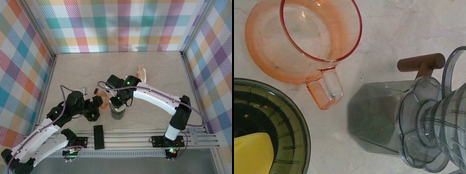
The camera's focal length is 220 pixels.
Horizontally, the orange pitcher located at (x=299, y=36) is offset from the gripper to the left.
From the hand's current position, the dark green dripper located at (x=253, y=116) is to the left.
Measured from the fingertips, the grey carafe located at (x=374, y=119) is 15.1 cm away.
